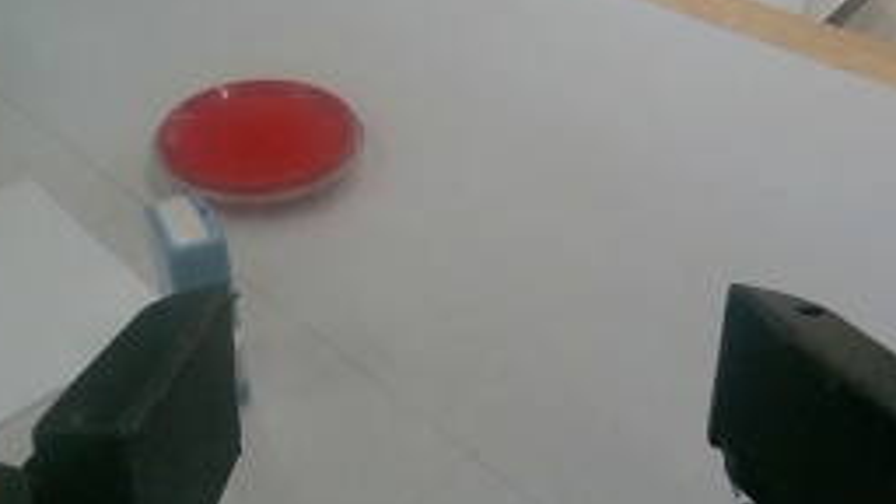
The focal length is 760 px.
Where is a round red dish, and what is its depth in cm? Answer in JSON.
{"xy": [257, 141], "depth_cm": 29.3}
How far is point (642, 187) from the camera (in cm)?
29.6
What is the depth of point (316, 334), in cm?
23.8
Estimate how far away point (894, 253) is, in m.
0.270
